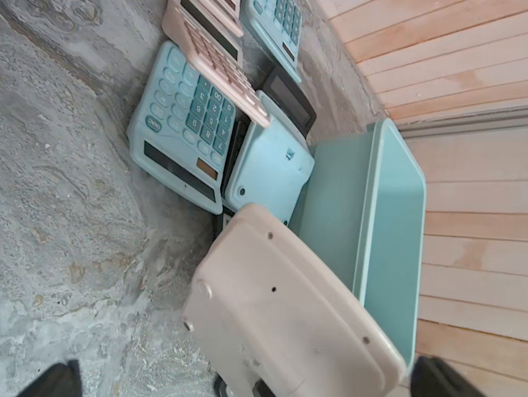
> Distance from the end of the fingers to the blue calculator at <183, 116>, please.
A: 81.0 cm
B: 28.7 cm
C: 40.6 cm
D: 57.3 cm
B: 28.7 cm
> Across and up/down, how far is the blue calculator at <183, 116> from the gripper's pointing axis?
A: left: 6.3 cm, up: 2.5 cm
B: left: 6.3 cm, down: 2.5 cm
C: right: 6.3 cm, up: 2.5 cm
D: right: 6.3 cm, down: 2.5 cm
B: left: 6.3 cm, down: 2.5 cm
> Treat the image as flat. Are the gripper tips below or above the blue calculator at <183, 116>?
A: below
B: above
A: below
